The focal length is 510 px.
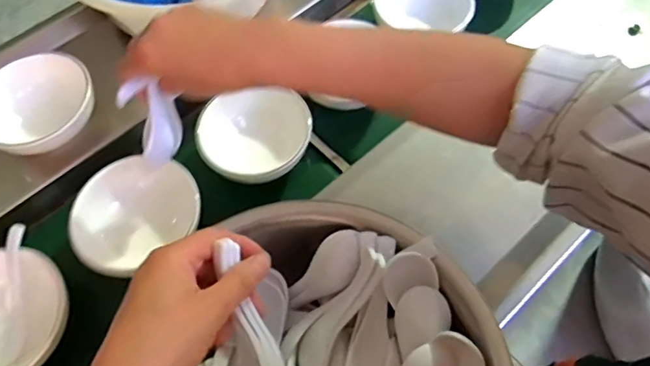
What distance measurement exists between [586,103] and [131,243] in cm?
41.2

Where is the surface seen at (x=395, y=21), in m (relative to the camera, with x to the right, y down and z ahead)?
(0.090, -0.208, 0.649)

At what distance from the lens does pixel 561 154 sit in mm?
303

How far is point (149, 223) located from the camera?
51.0 centimetres

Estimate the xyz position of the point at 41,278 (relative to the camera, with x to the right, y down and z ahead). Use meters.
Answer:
(-0.252, 0.085, 0.452)

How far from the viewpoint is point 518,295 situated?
44.3 cm

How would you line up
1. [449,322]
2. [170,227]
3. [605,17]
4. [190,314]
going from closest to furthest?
1. [190,314]
2. [449,322]
3. [170,227]
4. [605,17]

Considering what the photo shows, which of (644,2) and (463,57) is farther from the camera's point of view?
(644,2)

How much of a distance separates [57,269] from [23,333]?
2.32 inches

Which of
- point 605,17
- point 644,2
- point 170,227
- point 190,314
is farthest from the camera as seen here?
point 605,17

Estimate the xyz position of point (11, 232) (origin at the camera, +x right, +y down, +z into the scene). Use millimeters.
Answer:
(-280, 44, 451)

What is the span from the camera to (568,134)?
0.30 metres

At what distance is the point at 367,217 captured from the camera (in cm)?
38.4

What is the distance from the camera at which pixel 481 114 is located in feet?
1.10

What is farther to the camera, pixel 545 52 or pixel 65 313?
pixel 65 313

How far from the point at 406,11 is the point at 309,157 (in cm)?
22.9

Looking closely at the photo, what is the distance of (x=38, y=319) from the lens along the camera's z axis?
0.45m

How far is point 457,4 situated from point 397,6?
0.250ft

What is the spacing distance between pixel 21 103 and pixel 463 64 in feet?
1.42

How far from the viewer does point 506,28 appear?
25.48 inches

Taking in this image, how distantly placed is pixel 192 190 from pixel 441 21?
0.36 meters

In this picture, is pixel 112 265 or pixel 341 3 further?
pixel 341 3

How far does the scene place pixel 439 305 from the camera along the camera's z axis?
35.5 centimetres
